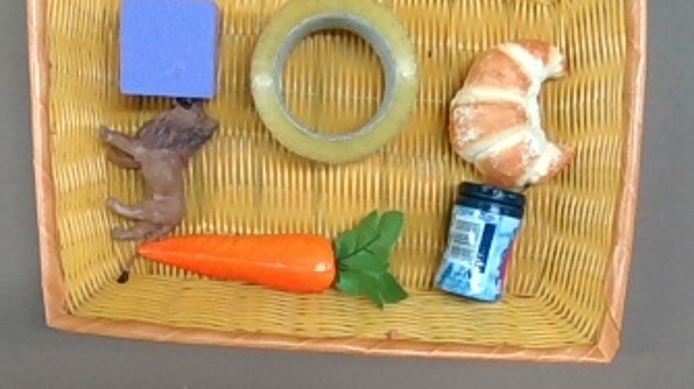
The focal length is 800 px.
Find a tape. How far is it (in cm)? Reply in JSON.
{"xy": [357, 13], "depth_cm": 52.5}
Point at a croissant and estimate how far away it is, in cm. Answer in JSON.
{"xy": [496, 127], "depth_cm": 53.6}
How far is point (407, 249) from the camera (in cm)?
59.4
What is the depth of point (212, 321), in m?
0.554
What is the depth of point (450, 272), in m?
0.561
